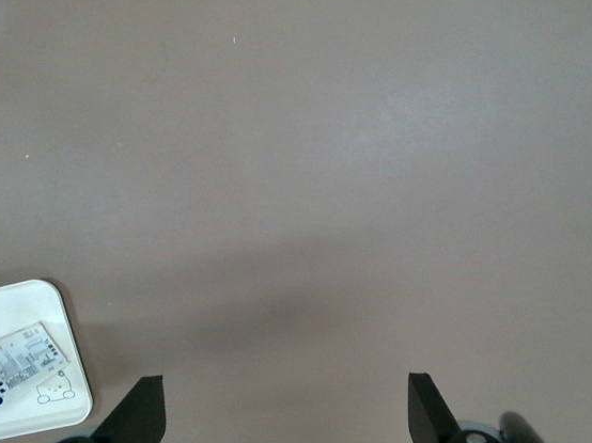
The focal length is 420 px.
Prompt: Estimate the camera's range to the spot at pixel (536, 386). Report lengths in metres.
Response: Roughly 0.529 metres

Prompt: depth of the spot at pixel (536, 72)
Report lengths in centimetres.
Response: Roughly 49.1 centimetres

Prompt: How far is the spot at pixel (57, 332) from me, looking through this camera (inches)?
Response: Roughly 23.5 inches

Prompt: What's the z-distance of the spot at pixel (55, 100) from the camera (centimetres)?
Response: Roughly 57.0 centimetres

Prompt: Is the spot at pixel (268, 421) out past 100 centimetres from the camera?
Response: No

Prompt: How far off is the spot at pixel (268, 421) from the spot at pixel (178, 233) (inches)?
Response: Roughly 11.5 inches

